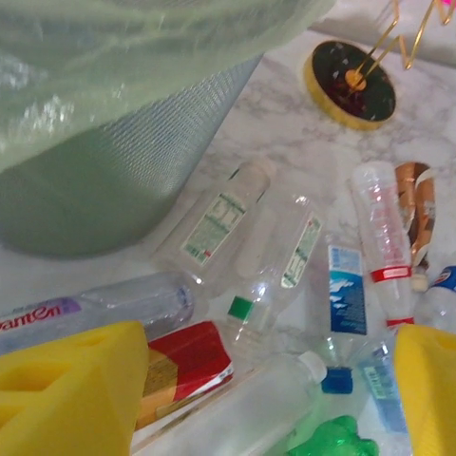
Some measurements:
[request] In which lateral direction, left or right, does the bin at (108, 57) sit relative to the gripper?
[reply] left
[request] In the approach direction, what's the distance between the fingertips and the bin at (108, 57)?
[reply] 1.4 inches
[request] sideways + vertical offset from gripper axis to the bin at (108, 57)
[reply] 1.7 inches to the left, 2.5 inches up
